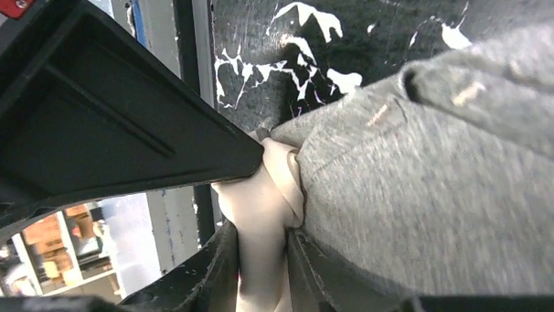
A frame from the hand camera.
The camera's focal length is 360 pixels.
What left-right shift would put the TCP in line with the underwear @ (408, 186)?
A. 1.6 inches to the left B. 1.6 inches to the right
B. 1.6 inches to the right
